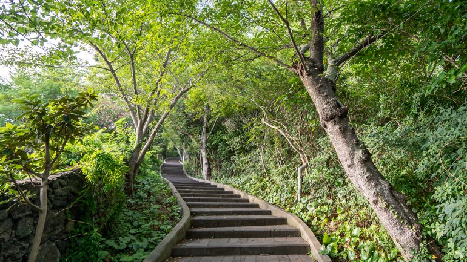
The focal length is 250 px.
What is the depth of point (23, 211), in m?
2.947
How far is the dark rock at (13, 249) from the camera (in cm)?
281.1
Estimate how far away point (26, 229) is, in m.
2.951
